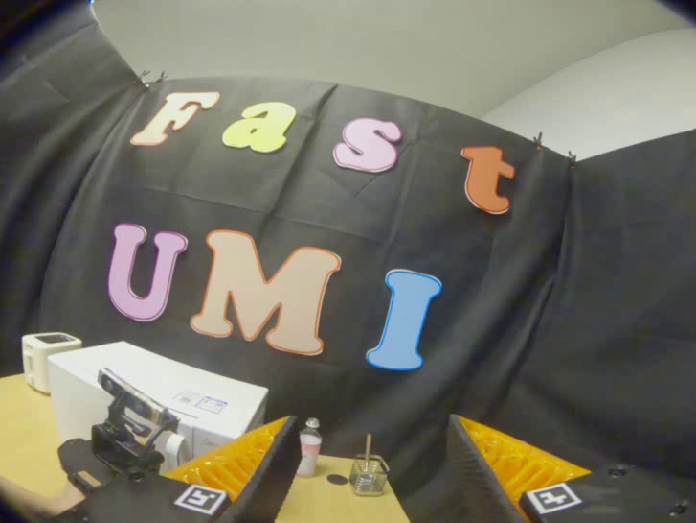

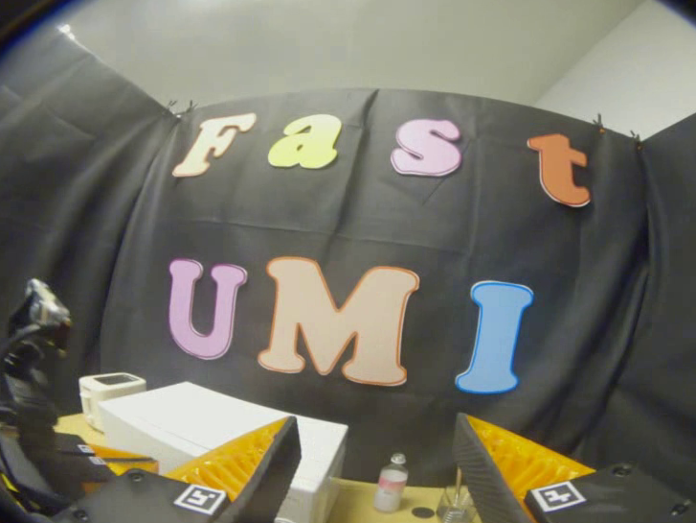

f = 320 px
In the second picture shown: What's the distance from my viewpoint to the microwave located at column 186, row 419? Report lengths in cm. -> ~42.4 cm
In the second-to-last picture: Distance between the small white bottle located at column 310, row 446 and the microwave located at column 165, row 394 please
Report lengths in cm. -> ~38.2 cm
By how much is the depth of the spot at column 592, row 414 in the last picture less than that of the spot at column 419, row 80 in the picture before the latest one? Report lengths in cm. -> 110.4 cm
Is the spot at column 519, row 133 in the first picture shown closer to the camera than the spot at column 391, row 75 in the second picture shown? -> yes
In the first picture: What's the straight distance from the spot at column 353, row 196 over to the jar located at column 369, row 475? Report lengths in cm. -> ~83.4 cm
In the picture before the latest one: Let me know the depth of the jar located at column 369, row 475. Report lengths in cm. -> ~56.3 cm
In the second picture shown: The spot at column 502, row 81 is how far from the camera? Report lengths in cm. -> ~140.4 cm
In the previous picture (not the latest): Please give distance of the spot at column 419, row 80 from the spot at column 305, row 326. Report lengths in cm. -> ~184.5 cm
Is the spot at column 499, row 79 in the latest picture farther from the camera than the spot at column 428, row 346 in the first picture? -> yes
